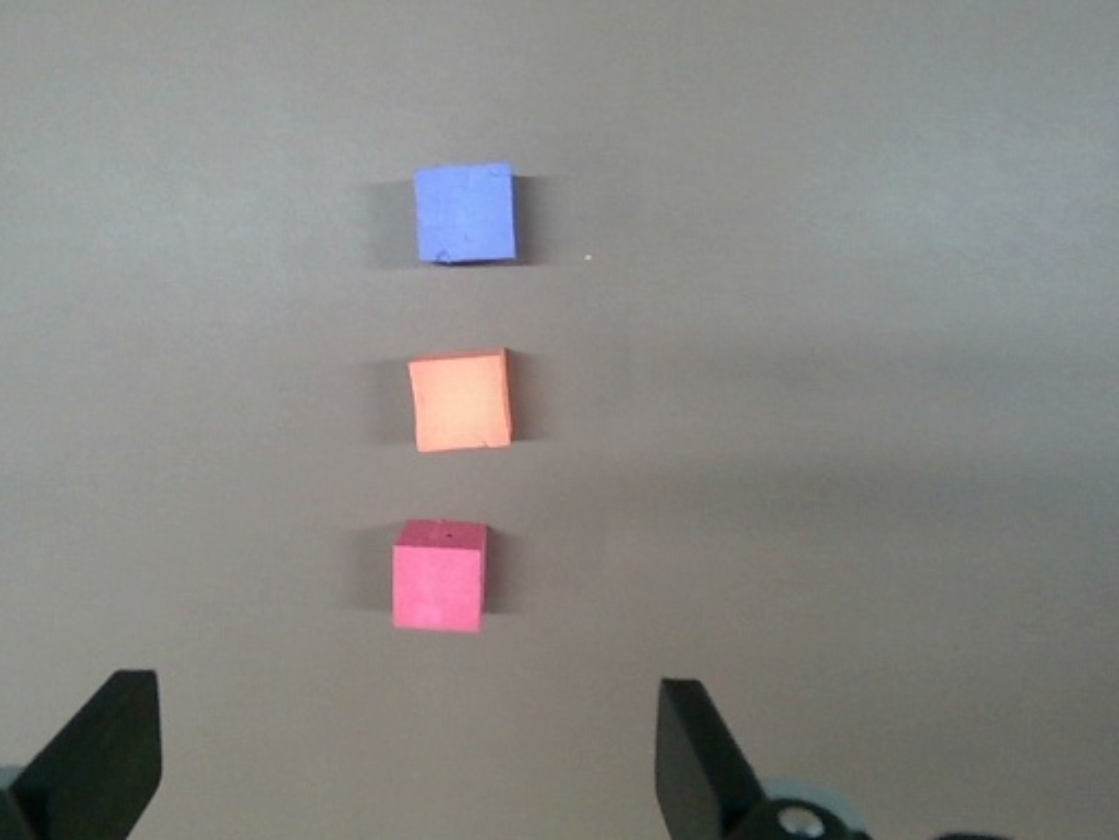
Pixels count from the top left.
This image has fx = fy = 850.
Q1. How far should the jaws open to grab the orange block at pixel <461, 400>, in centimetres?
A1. Approximately 6.2cm.

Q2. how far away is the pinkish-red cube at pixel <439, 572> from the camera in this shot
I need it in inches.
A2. The pinkish-red cube at pixel <439, 572> sits about 22.6in away.

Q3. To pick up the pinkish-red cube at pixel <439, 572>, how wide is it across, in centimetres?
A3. About 6.3cm across.

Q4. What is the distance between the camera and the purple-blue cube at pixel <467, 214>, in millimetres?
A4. Estimated at 535mm.

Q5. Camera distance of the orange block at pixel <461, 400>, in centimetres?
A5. It's roughly 54.7cm from the lens.

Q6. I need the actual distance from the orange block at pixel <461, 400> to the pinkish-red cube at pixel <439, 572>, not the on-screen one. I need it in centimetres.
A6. Around 12.1cm, point to point.

